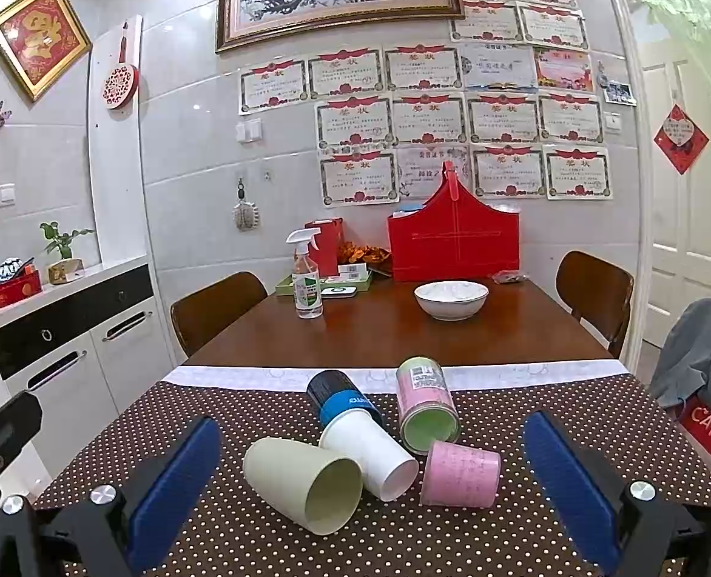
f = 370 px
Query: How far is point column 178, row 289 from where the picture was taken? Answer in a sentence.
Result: The range from the camera to point column 178, row 289 is 1.579 metres.
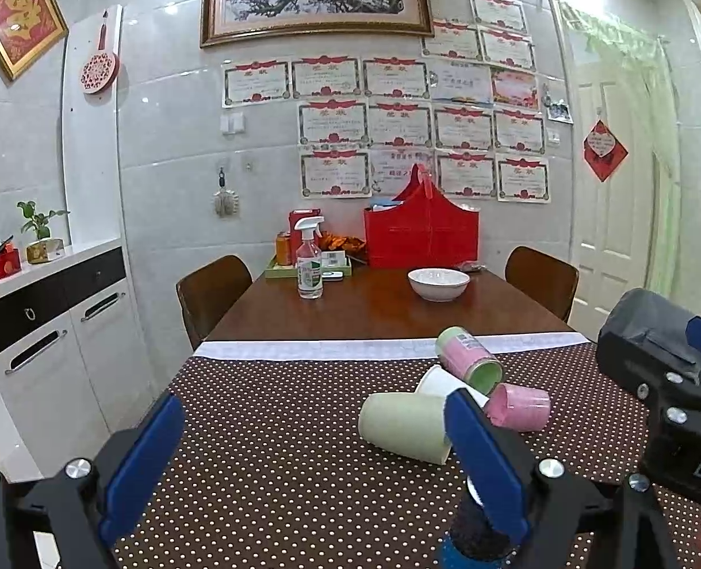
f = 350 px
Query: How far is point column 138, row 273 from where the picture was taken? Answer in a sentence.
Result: The range from the camera to point column 138, row 273 is 1.454 metres.
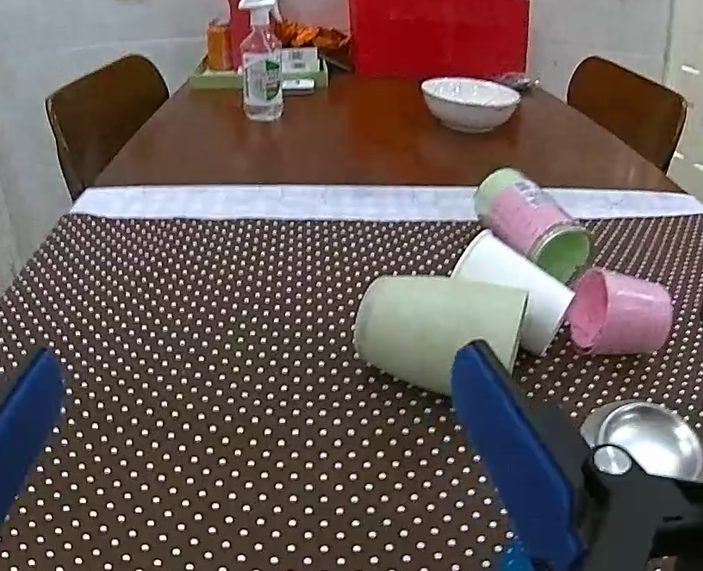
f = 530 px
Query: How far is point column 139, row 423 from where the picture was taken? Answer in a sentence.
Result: The range from the camera to point column 139, row 423 is 0.320 metres.
